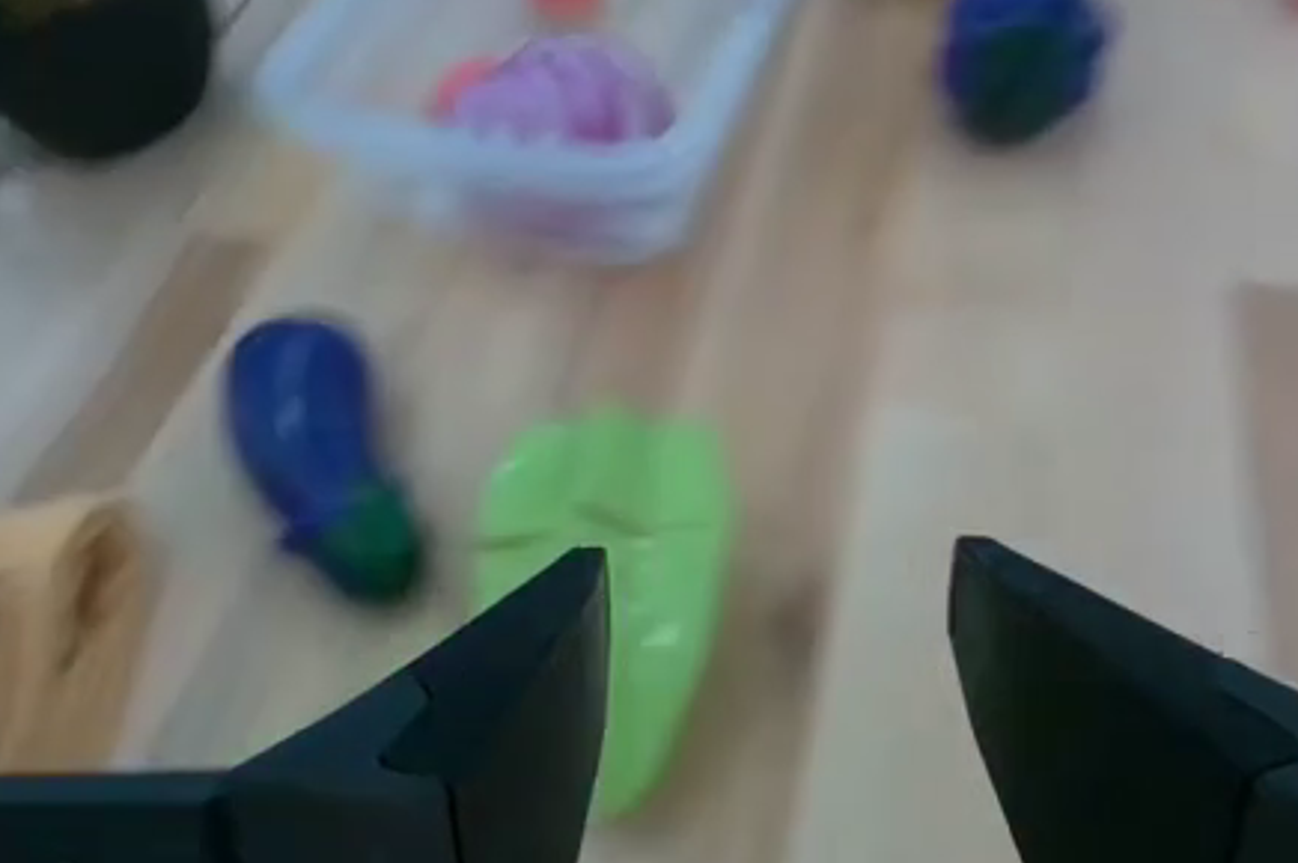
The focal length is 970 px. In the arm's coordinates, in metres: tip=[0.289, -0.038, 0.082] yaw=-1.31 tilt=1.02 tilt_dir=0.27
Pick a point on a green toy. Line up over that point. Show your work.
Green toy: at (605, 480)
Going straight down, the gripper lands at: (750, 827)
Gap right in the image ~ -0.027 m
Gap up in the image ~ 0.052 m
Image right, in the arm's axes = (cos(yaw), sin(yaw)) = (cos(-1.31), sin(-1.31)) = (0.258, -0.966)
Image up, in the arm's axes = (-sin(yaw), cos(yaw)) = (0.966, 0.258)
Move = gap right * image right + gap up * image up = -0.027 * (0.258, -0.966) + 0.052 * (0.966, 0.258) = (0.043, 0.039) m
New position = tip + move = (0.289, -0.038) + (0.043, 0.039) = (0.332, 0.001) m
Distance to move = sqrt(0.043**2 + 0.039**2) = 0.058 m
Lined up before moving (within 0.02 m)? 0.058 >= 0.02, so no
